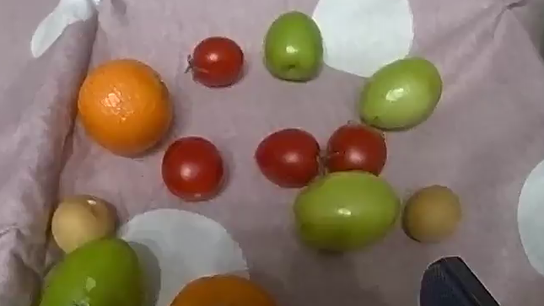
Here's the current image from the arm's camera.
To crop the smaller green fruit at pixel (293, 45) out of the photo while keeping the orange at pixel (124, 110), which edge should you trim from: bottom or top?
Top.
Numbering the items starting from the image's left edge, which gets number 1, the smaller green fruit at pixel (293, 45) or the orange at pixel (124, 110)?
The orange.
Looking from the camera, on which side of the orange at pixel (124, 110) would you find the smaller green fruit at pixel (293, 45), left or right?
Right.
